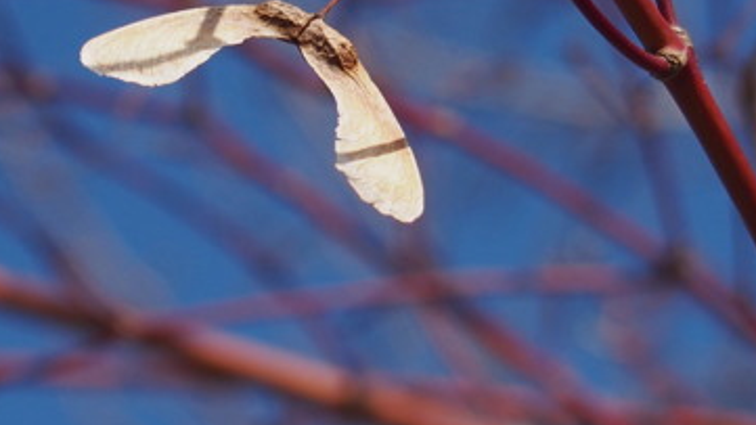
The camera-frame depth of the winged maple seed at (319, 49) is 313 millimetres.
